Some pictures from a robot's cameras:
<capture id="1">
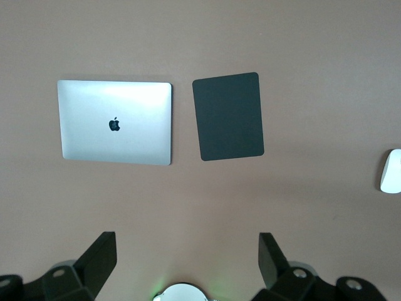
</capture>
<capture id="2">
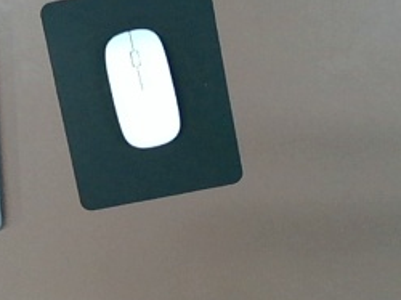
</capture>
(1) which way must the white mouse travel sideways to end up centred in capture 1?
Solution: left
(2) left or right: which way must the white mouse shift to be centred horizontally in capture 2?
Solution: right
